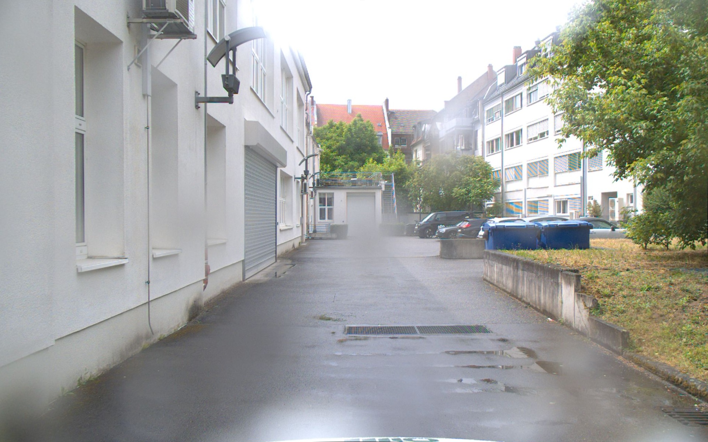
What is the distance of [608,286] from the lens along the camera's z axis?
8.55 m

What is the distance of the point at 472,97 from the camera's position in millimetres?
76025

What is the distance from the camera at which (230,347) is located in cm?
766

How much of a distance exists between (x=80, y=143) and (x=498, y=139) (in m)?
54.9

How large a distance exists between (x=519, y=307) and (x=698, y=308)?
348cm

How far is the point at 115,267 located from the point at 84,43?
7.44 ft

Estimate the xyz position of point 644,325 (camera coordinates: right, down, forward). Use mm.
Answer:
(3529, 1270, 7375)

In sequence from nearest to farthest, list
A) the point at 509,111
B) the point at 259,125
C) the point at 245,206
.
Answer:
the point at 245,206 < the point at 259,125 < the point at 509,111

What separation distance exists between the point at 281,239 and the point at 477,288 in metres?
10.6

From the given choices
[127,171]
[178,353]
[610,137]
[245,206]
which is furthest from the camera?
[245,206]

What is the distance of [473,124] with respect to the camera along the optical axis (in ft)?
213

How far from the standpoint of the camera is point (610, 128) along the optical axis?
948cm

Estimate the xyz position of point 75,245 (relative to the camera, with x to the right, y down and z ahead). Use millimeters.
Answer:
(-2490, 239, 5216)

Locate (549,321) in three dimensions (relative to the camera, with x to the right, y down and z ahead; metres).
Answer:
(2.95, 1.53, 9.25)

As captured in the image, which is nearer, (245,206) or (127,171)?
(127,171)

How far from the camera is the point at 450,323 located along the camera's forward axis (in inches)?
365

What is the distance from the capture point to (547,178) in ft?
156

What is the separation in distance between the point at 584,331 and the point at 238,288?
7.99 metres

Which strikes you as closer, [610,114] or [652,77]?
[610,114]

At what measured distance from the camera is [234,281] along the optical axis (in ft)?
43.6

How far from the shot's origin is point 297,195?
99.1 feet

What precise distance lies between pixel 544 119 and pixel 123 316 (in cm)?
4584
